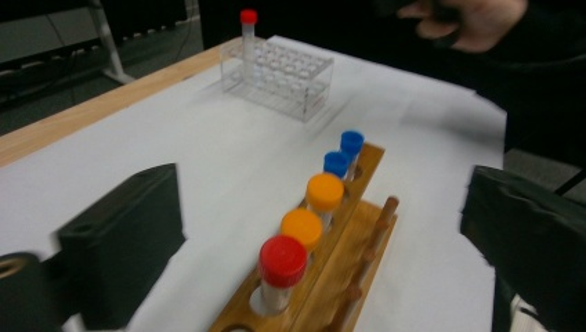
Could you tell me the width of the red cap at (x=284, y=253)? 2.0 cm
